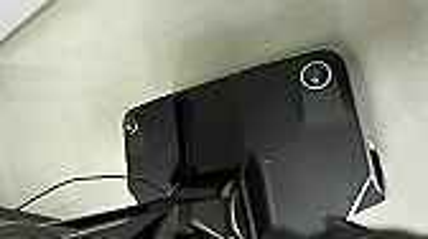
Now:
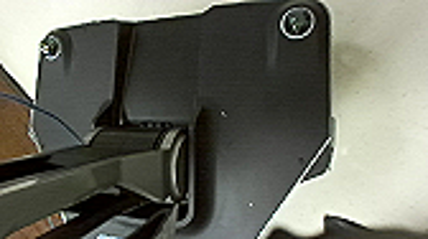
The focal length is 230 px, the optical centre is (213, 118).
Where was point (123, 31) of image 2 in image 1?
[177, 101]
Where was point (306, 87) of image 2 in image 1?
[338, 130]
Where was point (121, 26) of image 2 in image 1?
[174, 99]
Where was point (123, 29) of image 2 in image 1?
[176, 100]
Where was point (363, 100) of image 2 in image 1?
[420, 110]
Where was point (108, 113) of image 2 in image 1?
[179, 170]
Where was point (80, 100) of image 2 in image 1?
[157, 162]
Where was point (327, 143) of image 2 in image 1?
[369, 181]
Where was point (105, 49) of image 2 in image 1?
[168, 120]
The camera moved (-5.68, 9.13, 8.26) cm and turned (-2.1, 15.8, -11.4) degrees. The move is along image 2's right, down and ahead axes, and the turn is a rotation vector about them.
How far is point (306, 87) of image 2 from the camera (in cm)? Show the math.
In image 1: (338, 130)
Lens distortion: small
Corrected for the turn = (338, 130) rotated by (2.1, -15.8, 11.4) degrees = (262, 137)
Parallax in y = 137 - 87 = 50 px
Pixels from centre = 137 - 118 = 19 px
Depth = (focal length * move down - pixels from centre * move ahead) / parallax = (230 * 9.13 - 19 * 8.26) / 50 = (2099.9 - 156.94) / 50 = 1942.96 / 50 = 38.9 cm
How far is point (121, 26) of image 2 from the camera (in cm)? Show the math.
In image 1: (174, 99)
Lens distortion: small
Corrected for the turn = (174, 99) rotated by (2.1, -15.8, 11.4) degrees = (110, 74)
Parallax in y = 74 - 26 = 48 px
Pixels from centre = 74 - 118 = -44 px
Depth = (focal length * move down - pixels from centre * move ahead) / parallax = (230 * 9.13 - (-44) * 8.26) / 48 = (2099.9 - (-363.44)) / 48 = 2463.34 / 48 = 51.3 cm
